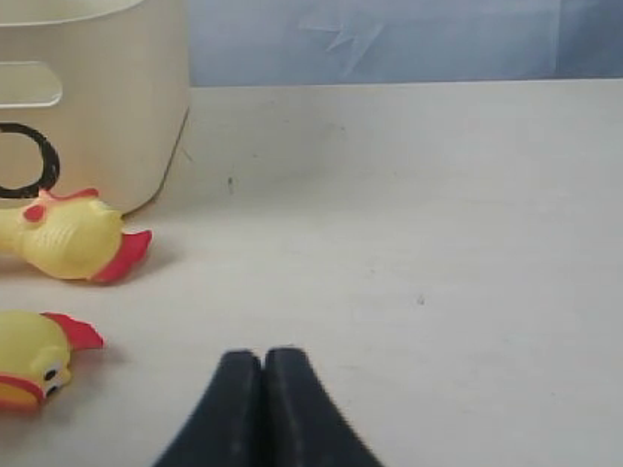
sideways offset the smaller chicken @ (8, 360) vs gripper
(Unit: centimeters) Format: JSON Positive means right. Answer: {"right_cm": -11.5}
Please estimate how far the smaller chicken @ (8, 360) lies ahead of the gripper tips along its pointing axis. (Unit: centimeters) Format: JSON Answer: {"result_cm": 19.5}
